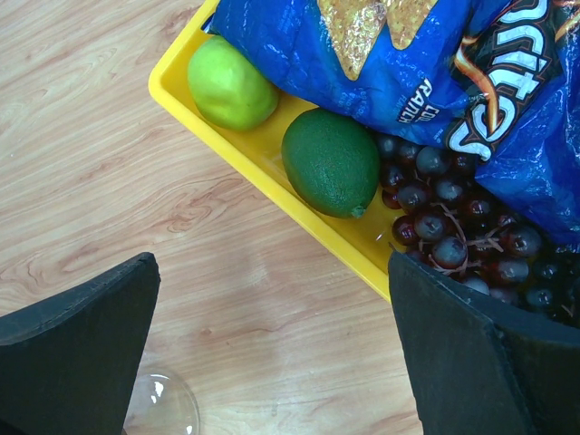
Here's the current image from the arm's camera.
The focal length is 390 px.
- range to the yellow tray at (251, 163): 27 cm
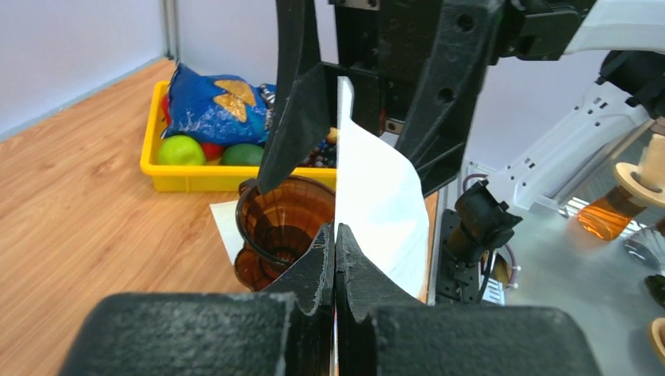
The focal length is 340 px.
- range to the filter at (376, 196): 16 cm
